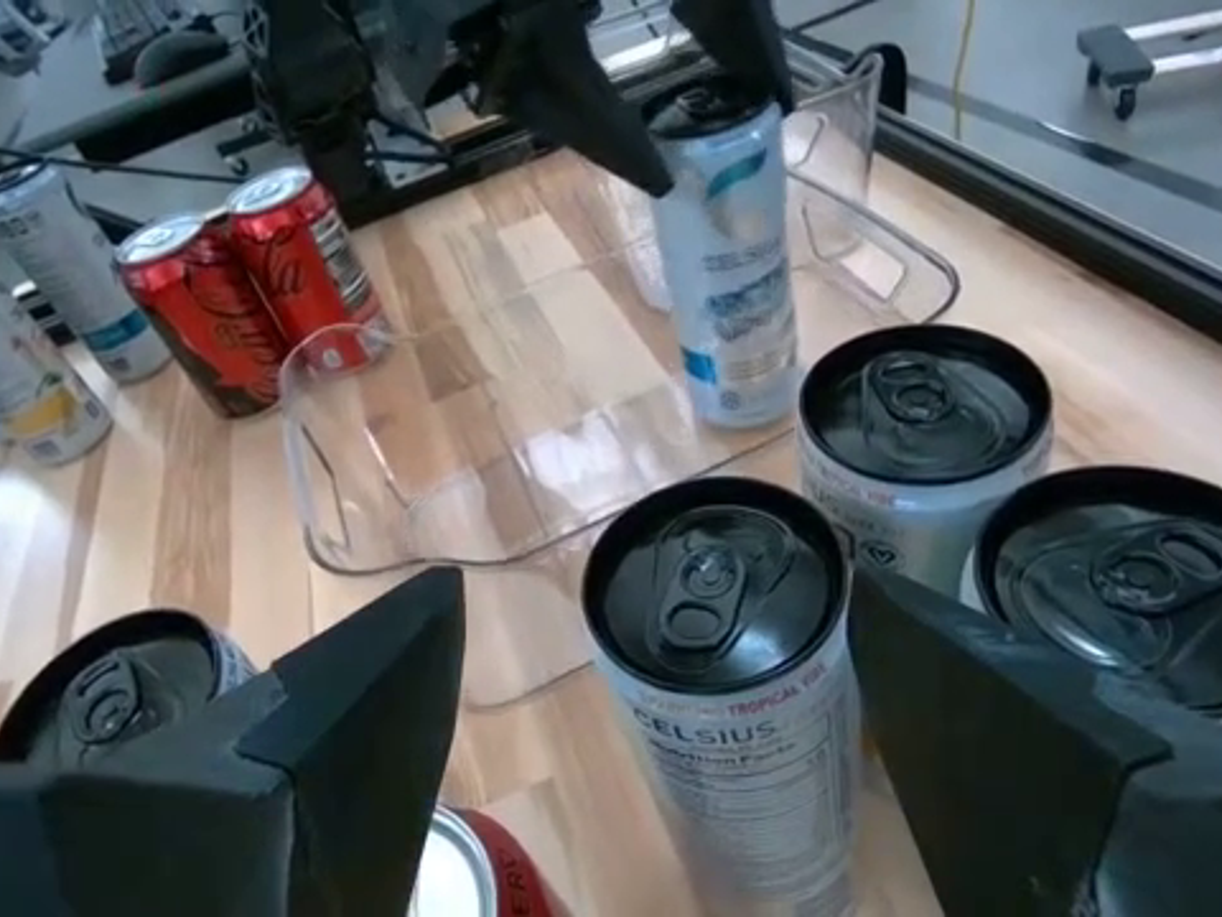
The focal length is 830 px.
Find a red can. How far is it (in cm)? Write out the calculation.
Location: (187, 278)
Opposite edges: (149, 225), (273, 403)
Size in pixels = √((273 − 149)² + (403 − 225)²) = 217 px
Real size ≈ 12.7 cm
Depth = focal length × real size ÷ size in pixels = 830 × 12.7 ÷ 217 = 48.6 cm
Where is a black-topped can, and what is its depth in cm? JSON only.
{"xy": [1136, 569], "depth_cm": 14.9}
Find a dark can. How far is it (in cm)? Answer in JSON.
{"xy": [151, 666], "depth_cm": 19.3}
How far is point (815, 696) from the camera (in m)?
0.160
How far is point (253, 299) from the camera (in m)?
0.509
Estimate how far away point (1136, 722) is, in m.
0.066
